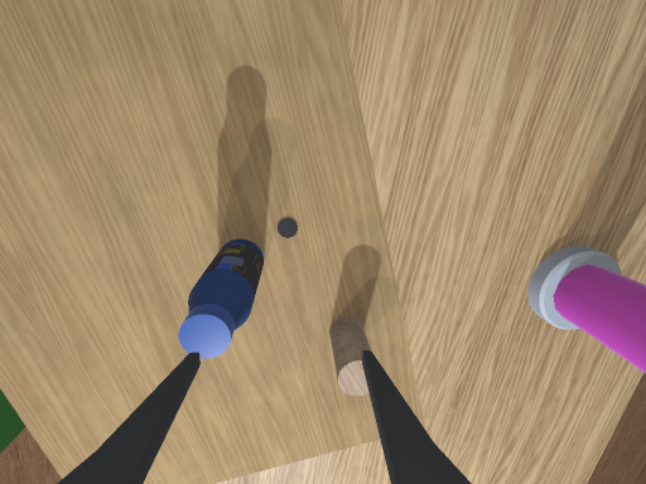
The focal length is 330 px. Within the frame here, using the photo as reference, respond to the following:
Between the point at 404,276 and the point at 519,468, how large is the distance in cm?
33.0

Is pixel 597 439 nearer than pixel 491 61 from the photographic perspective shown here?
No

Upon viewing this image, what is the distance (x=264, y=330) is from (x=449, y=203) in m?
0.23

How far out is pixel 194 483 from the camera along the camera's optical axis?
0.40 m

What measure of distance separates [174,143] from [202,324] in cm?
17.5

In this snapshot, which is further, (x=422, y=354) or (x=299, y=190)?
(x=422, y=354)

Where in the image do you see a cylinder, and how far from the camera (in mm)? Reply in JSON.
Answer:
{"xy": [350, 354], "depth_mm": 284}

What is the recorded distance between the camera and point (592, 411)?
1.358 ft

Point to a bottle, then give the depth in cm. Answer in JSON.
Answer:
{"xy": [222, 299], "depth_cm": 21.0}

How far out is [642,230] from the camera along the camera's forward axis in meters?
0.35

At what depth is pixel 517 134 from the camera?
306mm

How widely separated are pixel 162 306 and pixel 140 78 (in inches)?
8.19

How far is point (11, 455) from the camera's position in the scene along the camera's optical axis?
122.5cm

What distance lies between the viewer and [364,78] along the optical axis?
28.2 cm

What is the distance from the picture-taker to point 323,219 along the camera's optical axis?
12.40 inches

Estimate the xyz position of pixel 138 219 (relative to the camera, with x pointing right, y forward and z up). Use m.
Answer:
(-0.170, 0.301, 0.020)

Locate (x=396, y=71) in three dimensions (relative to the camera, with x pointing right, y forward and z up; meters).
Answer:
(0.064, 0.283, 0.148)

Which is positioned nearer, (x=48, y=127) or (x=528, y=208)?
(x=48, y=127)

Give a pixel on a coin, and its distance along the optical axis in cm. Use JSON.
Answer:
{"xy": [287, 227], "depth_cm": 31.2}

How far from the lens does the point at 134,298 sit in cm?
32.3
